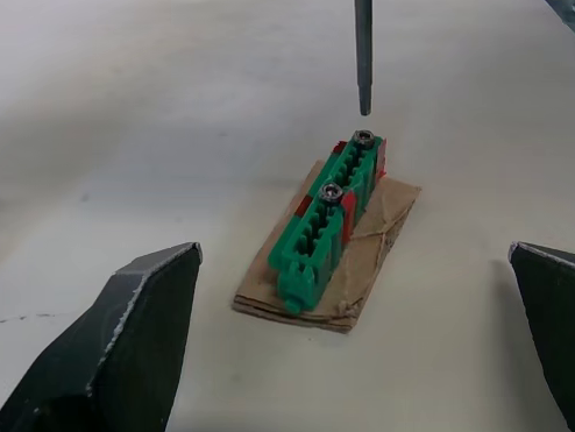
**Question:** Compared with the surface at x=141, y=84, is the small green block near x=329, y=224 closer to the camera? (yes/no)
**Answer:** yes

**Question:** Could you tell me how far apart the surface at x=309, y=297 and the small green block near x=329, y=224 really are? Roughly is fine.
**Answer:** 16 mm

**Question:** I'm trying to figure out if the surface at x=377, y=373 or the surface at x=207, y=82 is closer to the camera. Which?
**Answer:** the surface at x=377, y=373

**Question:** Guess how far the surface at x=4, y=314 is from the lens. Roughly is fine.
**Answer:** 103 mm

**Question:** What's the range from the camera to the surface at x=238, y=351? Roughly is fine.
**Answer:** 92 mm

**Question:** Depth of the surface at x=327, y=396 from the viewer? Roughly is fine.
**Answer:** 84 mm

